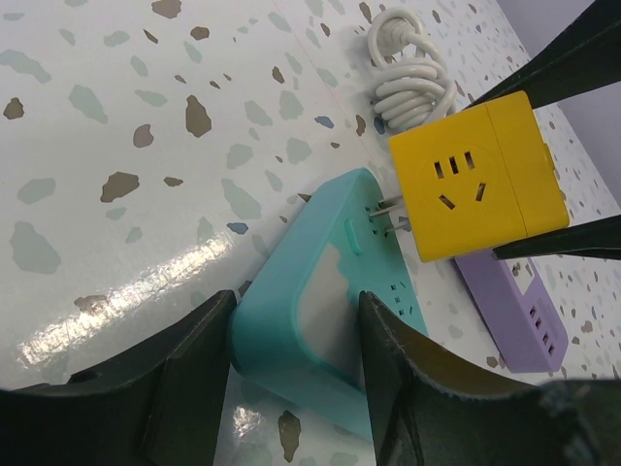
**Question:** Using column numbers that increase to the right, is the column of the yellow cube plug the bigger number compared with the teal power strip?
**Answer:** yes

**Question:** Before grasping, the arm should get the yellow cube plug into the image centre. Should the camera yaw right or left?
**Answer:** right

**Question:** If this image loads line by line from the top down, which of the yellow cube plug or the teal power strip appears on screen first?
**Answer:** the yellow cube plug

